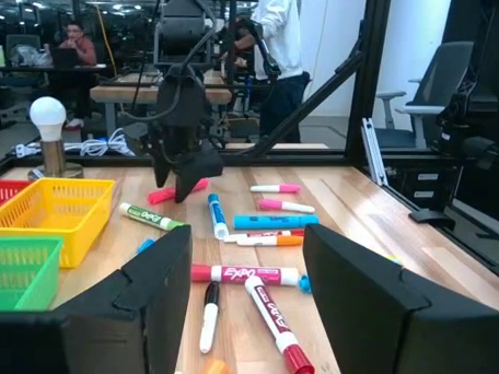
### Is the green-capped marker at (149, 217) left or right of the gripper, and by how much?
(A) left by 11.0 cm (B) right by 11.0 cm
A

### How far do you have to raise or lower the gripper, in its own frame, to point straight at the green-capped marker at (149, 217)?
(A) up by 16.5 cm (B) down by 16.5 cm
B

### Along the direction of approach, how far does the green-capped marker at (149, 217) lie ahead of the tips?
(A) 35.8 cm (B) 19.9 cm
A

